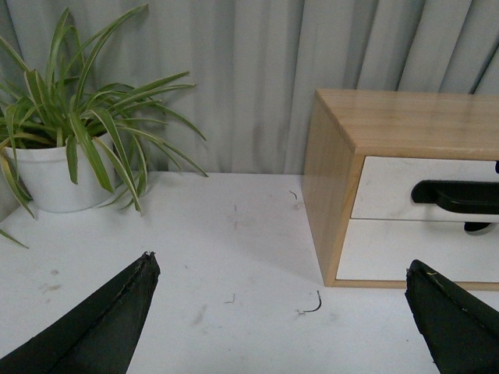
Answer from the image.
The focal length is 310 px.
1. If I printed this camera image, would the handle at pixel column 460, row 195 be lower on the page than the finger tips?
no
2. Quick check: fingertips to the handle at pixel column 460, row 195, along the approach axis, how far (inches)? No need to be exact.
8
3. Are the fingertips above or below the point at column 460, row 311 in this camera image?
above
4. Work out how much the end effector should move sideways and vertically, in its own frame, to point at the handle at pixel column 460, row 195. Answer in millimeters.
214 right and 97 down
